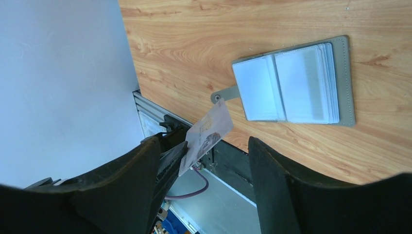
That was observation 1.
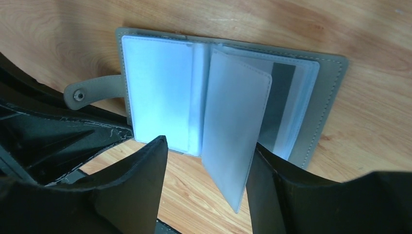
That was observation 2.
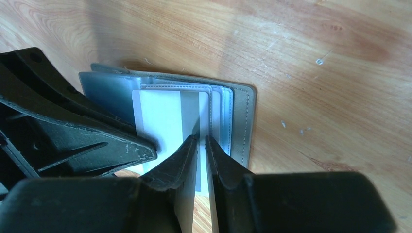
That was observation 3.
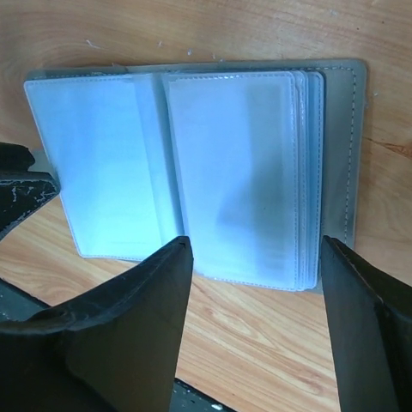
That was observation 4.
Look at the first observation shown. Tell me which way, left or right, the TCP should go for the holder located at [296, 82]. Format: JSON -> {"value": "right"}
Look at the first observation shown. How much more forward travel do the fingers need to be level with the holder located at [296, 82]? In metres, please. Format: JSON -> {"value_m": 0.117}
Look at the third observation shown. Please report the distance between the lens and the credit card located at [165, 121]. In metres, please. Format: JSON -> {"value_m": 0.150}
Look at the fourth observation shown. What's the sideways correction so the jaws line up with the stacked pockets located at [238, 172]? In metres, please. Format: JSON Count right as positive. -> {"right_m": -0.001}
